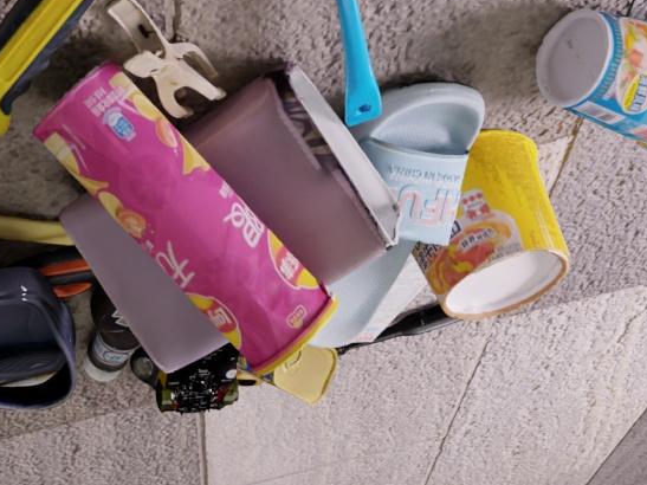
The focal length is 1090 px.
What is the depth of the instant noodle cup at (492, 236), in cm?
89.5
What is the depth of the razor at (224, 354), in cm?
103.9
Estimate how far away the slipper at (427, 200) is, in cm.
82.6
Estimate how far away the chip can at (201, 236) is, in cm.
68.3
